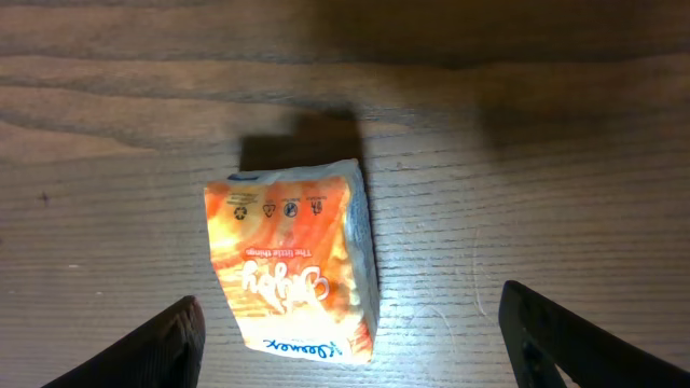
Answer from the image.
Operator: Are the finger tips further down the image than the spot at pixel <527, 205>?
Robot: yes
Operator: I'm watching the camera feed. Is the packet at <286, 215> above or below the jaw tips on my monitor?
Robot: above
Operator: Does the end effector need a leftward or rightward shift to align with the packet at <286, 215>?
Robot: left
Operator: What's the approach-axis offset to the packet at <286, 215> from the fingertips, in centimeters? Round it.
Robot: 3
